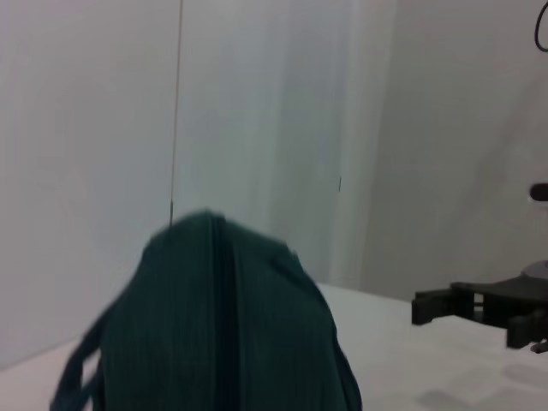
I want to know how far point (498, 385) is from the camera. 0.564 m
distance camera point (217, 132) 0.759 m
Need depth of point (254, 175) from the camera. 0.881 m
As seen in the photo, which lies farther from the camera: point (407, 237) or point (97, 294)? point (407, 237)
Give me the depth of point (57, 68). 0.497 m
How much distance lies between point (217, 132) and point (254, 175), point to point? 0.143 m
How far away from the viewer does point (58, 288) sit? 0.550 m
